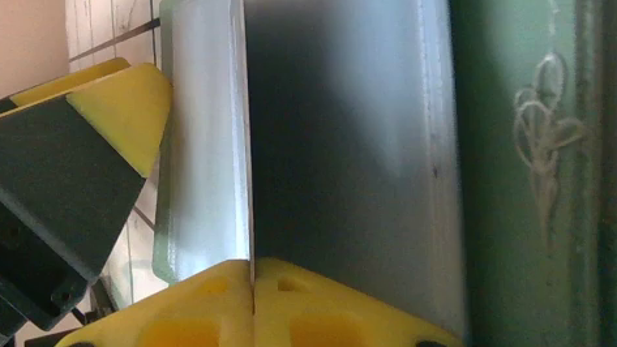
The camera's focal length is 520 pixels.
required lateral move for the green card holder located at (502,42):
right
range to the green card holder located at (502,42) (centimetres):
6.1
hand-cam up/down offset from the gripper axis to the green card holder located at (502,42) (centimetres; use signs: + is down):
-5.1
